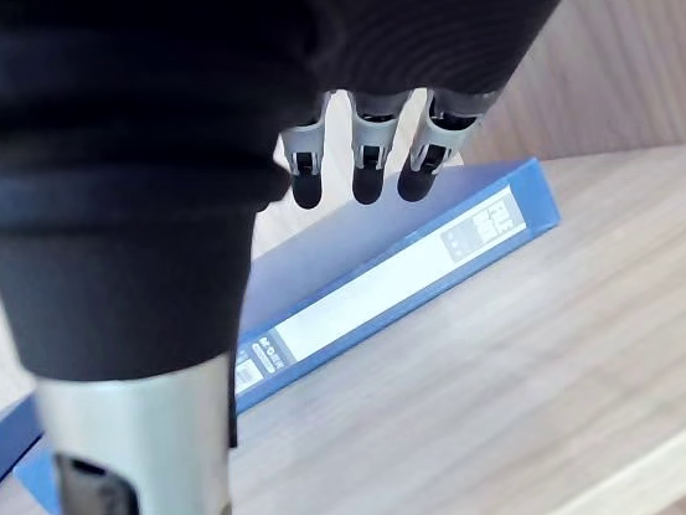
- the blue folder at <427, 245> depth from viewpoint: 22.3 cm
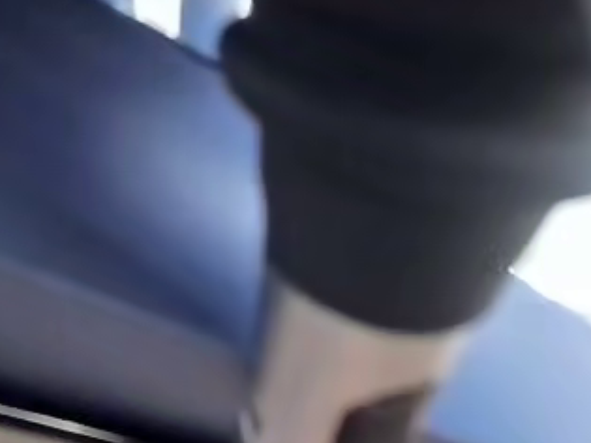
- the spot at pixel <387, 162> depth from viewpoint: 5.3 cm
